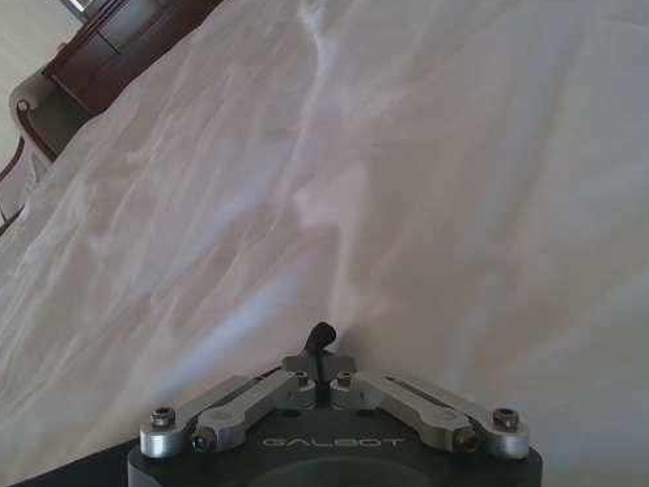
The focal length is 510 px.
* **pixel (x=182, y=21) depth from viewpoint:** 103.8 inches
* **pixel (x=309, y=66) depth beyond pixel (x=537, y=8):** 8.9 inches
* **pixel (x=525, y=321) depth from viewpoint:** 6.8 inches
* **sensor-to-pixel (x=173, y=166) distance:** 20.6 inches
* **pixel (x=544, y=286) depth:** 6.9 inches
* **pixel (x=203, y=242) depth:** 15.3 inches
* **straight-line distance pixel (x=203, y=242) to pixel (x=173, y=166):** 6.6 inches
